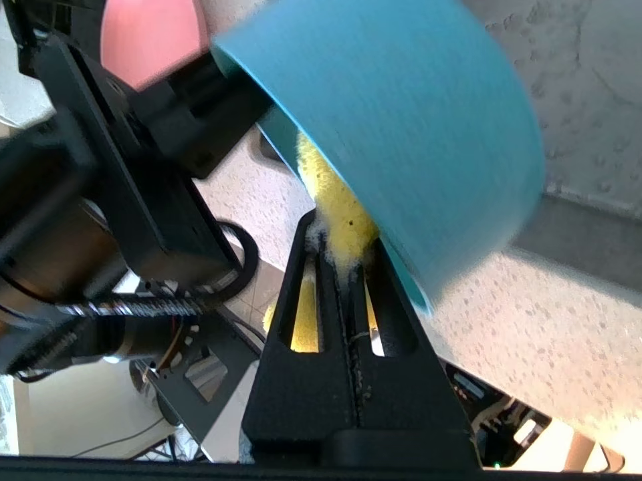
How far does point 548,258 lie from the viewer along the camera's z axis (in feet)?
0.979

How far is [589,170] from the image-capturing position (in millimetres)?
453

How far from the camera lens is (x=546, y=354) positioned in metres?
0.304

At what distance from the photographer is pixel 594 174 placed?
0.452m

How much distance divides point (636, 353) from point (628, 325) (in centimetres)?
1.8

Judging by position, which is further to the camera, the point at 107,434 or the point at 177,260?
the point at 107,434

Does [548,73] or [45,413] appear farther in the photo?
[45,413]

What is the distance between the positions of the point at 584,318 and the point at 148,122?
28.2cm

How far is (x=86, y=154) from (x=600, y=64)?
18.54 inches

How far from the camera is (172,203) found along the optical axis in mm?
157

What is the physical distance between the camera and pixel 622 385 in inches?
11.03

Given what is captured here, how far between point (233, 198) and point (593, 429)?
14.51 inches

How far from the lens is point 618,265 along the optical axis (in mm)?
304

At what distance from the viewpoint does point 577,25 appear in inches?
17.04

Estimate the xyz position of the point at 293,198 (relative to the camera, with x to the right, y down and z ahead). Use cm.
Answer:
(-2.8, -4.1, 41.7)

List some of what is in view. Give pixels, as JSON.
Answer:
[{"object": "yellow sponge", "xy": [336, 200]}]

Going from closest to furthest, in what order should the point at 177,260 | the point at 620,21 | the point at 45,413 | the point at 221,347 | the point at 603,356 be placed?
the point at 177,260 < the point at 603,356 < the point at 620,21 < the point at 221,347 < the point at 45,413

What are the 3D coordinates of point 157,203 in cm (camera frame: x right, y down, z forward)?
(-5.9, -1.3, 15.0)
